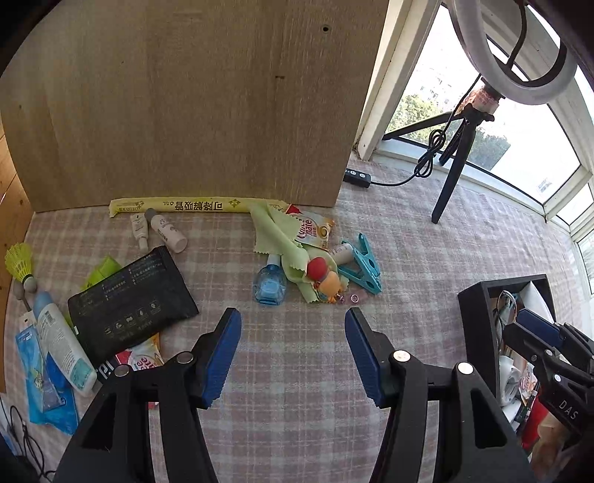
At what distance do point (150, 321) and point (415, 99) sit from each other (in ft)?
1.538

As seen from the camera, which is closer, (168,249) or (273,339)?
(273,339)

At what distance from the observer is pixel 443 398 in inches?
2.29

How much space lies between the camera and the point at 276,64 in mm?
146

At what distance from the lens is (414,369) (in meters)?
0.064

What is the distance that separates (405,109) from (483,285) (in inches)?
11.47

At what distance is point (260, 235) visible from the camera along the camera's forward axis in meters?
0.235

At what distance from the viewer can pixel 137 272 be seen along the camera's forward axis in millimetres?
180

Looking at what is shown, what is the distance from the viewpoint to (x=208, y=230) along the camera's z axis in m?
0.242

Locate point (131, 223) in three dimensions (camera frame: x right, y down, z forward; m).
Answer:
(-0.203, -0.036, 0.231)

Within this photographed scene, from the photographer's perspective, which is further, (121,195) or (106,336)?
(121,195)

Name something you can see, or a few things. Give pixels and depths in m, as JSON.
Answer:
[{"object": "wooden board", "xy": [186, 103], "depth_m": 0.163}]

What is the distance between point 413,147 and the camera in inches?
14.03

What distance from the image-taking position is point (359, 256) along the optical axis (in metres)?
0.227

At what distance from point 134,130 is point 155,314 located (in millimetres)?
189

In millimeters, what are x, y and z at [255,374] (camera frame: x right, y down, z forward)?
(-35, 111, 183)

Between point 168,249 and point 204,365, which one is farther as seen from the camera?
point 168,249

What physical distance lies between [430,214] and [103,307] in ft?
1.436
